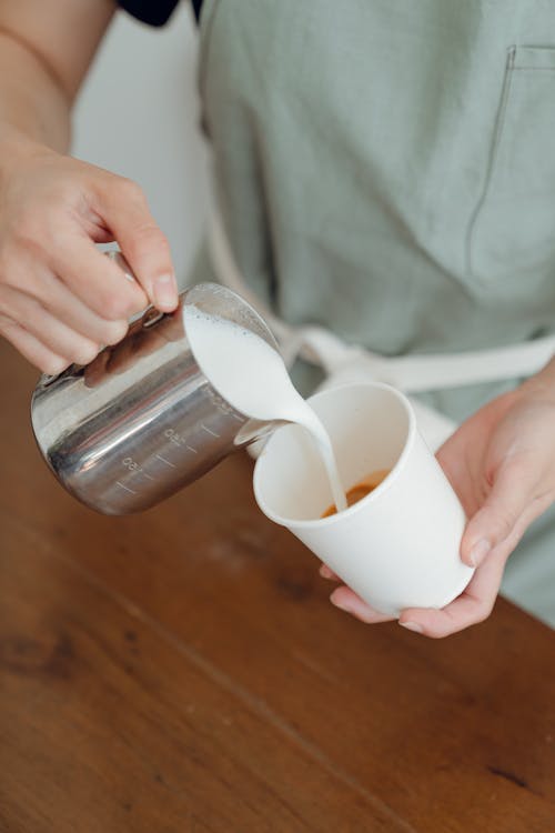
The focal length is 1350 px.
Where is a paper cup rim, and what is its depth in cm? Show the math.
Position in the image: (367, 497)
Endpoints: (273, 521), (410, 403)
Apparent size = √((410 − 273)² + (521 − 403)²) = 181 px
Actual size ≈ 7.6 cm
Distance = focal length × actual size / apparent size = 1350 × 7.6 / 181 = 56.7 cm
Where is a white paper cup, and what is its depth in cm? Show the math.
Position in the image: (387, 517)
Endpoints: (310, 399), (445, 603)
Apparent size = √((445 − 310)² + (603 − 399)²) = 245 px
Actual size ≈ 11.3 cm
Distance = focal length × actual size / apparent size = 1350 × 11.3 / 245 = 62.3 cm
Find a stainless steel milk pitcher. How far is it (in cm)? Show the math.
Position in the image: (142, 410)
Endpoints: (62, 483), (255, 312)
Apparent size = √((255 − 62)² + (483 − 312)²) = 258 px
Actual size ≈ 11.2 cm
Distance = focal length × actual size / apparent size = 1350 × 11.2 / 258 = 58.6 cm
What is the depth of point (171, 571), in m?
0.761
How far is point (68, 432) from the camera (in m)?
0.595
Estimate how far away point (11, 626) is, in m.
0.738
